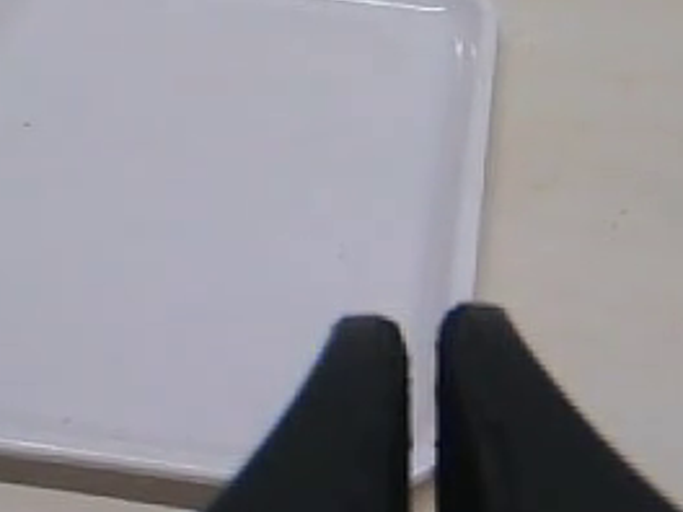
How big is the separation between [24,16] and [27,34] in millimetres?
13

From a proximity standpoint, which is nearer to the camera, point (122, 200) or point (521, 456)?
point (521, 456)

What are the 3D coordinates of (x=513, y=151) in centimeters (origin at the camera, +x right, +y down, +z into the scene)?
(6.2, -3.8, 46.0)

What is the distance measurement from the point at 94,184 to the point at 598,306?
170 mm

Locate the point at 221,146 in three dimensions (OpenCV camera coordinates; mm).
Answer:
(-43, -39, 450)

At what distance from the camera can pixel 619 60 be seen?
51.1 cm

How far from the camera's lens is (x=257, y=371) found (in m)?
0.37

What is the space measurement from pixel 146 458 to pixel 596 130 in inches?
8.68

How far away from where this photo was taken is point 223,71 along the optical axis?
19.07 inches

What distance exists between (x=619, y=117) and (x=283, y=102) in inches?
5.05

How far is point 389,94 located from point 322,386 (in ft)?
1.27

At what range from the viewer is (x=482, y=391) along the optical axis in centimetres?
9.8

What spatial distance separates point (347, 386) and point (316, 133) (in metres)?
0.36

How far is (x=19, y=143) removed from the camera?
44.4 centimetres

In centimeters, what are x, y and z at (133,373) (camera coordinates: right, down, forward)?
(-5.9, 3.3, 36.9)

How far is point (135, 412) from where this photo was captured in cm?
35.9

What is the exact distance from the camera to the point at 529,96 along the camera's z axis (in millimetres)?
488

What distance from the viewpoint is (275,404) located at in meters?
0.36

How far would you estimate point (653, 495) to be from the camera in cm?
8.4
